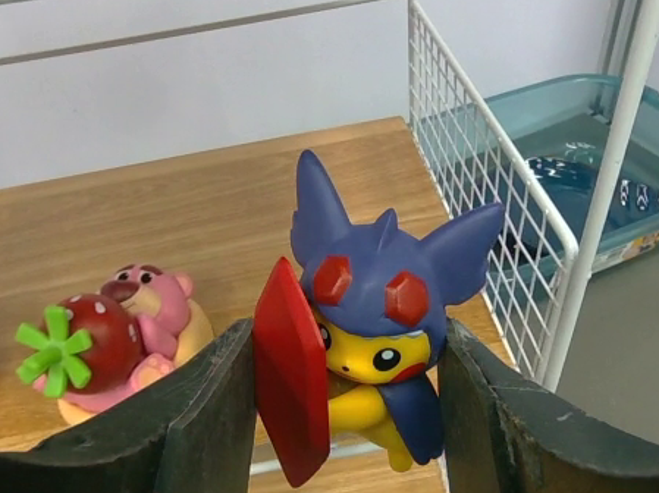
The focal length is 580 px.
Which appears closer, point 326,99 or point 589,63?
point 326,99

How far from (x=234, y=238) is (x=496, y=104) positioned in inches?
19.05

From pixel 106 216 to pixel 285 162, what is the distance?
0.097 m

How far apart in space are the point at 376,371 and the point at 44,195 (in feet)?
0.877

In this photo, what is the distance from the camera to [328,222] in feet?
0.398

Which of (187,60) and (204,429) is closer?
(204,429)

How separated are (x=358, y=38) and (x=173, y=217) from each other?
1.314 ft

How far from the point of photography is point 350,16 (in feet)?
1.953

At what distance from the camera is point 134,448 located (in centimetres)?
6.9

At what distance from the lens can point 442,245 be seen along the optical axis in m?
0.116

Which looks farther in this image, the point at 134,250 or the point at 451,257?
the point at 134,250

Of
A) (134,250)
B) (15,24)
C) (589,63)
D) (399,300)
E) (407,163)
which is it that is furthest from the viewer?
(589,63)

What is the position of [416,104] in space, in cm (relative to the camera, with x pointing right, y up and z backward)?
(4.8, 7.8, -31.8)

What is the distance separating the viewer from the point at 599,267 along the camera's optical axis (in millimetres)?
525

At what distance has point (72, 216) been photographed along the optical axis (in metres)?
0.301

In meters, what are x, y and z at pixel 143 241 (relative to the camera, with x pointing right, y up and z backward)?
(-0.090, 0.002, -0.279)

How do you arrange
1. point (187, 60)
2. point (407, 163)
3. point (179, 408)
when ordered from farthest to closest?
point (187, 60)
point (407, 163)
point (179, 408)

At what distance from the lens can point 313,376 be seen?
0.365 ft

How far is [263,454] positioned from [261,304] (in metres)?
0.090

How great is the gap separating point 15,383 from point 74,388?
71 mm

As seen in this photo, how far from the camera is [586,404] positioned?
0.457m

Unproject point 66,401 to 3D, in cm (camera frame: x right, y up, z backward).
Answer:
(-8.9, -5.3, -19.4)

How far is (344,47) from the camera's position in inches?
24.24
